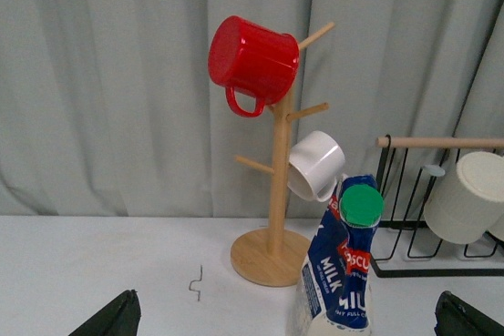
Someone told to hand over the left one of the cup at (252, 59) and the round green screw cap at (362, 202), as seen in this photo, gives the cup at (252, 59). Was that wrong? no
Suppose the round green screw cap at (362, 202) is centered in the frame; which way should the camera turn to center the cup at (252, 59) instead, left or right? left
